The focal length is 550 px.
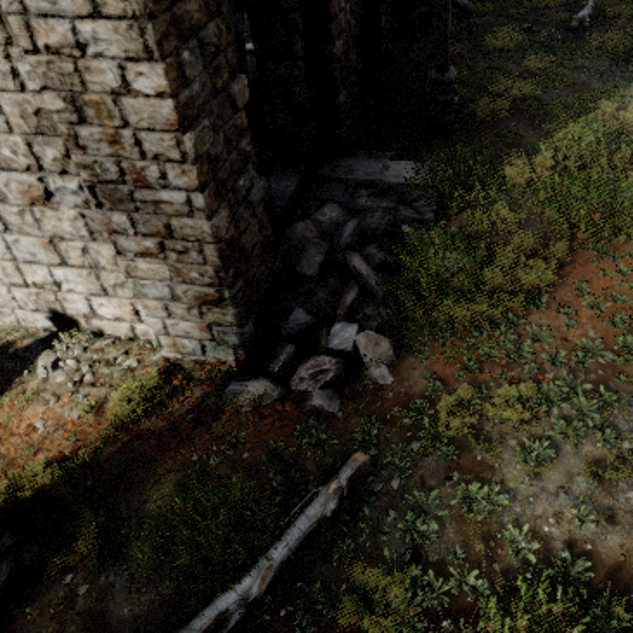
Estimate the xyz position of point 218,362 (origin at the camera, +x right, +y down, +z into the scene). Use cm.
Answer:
(-120, 52, 767)

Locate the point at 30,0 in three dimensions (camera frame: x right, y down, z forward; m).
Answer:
(-2.27, -2.56, 4.51)

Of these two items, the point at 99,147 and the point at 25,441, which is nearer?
the point at 99,147

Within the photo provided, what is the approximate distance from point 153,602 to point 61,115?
4.59 m

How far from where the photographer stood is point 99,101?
5069mm

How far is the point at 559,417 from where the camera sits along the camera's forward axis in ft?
20.4

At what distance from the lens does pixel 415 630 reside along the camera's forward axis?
17.2 feet

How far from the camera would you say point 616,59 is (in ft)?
40.9

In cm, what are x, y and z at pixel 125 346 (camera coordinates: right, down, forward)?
(-251, 32, 817)

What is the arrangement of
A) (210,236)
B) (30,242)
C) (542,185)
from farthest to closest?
1. (542,185)
2. (30,242)
3. (210,236)

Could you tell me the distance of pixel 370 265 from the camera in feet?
26.0

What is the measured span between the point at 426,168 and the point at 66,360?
640 centimetres

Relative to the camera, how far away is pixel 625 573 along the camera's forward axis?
5134 millimetres

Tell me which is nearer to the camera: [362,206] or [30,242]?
[30,242]

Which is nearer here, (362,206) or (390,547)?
(390,547)

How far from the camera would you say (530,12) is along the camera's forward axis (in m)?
16.2

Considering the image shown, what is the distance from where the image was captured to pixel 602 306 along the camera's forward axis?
7.04 meters

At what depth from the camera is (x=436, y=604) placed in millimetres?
5342

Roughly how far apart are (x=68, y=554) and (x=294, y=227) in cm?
473

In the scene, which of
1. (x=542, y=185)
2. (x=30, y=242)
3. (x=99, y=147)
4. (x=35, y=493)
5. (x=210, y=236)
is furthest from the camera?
(x=542, y=185)

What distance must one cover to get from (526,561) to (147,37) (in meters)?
5.73

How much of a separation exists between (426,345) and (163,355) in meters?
3.47

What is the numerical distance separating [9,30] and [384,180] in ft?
19.8
